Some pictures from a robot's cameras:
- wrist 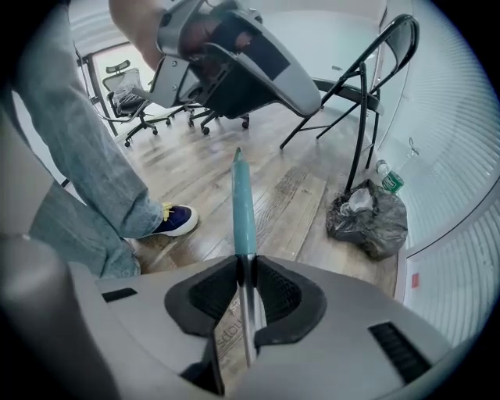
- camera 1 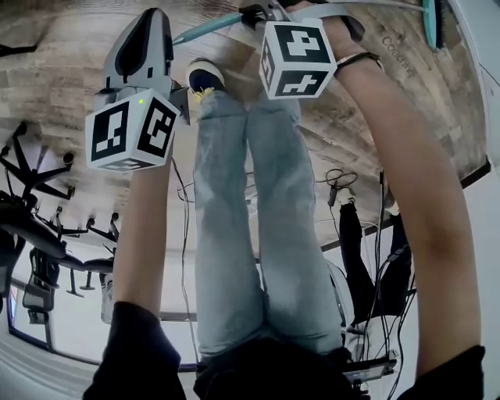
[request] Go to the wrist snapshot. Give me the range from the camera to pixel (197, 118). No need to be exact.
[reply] Around 1343mm.
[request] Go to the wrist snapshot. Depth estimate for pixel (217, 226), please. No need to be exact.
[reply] Around 376mm.
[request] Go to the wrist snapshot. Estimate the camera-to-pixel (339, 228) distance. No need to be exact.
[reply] Around 320mm.
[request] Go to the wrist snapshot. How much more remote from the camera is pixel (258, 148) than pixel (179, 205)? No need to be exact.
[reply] Around 343mm.
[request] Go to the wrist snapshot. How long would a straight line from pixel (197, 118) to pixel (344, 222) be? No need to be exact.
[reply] Around 1832mm.
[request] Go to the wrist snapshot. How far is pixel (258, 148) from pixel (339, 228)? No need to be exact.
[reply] Around 623mm.
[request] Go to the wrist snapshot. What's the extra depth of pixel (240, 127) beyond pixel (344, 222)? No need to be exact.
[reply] Around 668mm.
